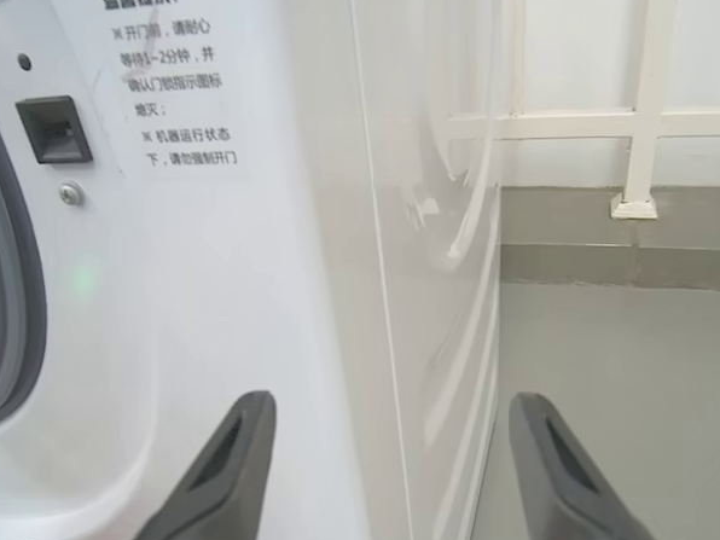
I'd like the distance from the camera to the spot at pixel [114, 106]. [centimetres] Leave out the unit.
17.5
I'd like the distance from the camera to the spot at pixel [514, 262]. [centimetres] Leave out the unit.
100.8
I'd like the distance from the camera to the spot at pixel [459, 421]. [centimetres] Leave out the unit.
42.6
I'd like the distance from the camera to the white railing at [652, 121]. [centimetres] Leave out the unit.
96.4
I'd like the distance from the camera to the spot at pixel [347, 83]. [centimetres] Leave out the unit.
18.6
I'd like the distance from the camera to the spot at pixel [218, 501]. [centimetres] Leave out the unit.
7.7
